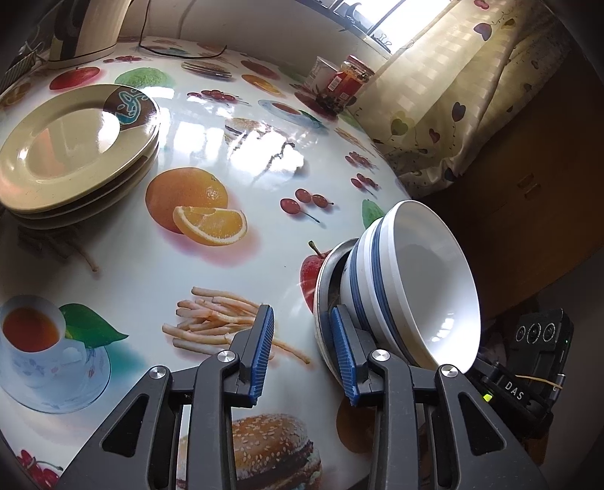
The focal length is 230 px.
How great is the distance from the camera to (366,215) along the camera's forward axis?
27.4 centimetres

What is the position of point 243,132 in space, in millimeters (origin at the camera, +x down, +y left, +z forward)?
(-134, 63, 226)

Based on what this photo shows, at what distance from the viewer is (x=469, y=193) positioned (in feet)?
2.636

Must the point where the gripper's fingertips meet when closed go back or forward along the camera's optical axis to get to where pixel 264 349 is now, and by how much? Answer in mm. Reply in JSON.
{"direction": "back", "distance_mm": 42}

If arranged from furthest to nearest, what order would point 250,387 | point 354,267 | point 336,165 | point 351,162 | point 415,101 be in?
point 415,101 → point 351,162 → point 336,165 → point 354,267 → point 250,387

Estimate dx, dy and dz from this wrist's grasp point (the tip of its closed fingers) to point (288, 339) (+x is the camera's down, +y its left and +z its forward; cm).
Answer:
(2.2, 0.7, 1.4)

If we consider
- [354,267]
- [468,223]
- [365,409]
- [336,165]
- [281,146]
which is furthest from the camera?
[468,223]

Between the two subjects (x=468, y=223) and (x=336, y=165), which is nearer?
(x=336, y=165)

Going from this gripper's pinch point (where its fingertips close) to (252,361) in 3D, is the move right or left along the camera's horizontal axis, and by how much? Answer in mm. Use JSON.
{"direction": "left", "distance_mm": 17}

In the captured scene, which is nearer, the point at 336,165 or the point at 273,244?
the point at 273,244

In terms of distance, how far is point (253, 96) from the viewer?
285 mm

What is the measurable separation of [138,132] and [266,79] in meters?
0.357

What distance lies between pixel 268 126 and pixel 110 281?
0.248 metres

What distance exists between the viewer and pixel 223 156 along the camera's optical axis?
0.191m

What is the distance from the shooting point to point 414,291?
0.497 feet

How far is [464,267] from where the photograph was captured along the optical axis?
0.146 metres

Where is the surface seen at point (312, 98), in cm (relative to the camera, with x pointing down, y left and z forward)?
(-33.2, -2.5, 41.8)

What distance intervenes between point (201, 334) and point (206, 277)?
0.115 ft

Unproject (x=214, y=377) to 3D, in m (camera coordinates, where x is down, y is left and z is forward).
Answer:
(0.041, 0.028, 0.066)

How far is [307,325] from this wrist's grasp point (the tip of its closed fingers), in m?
0.032

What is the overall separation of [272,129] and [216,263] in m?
0.203

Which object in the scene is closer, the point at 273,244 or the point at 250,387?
the point at 250,387

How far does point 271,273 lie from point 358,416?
0.418 ft

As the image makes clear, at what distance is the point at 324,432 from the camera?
0.120 m

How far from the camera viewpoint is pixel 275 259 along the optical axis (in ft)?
0.556

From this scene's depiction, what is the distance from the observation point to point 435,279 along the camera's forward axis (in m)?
0.153

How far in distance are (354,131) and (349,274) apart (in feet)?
1.376
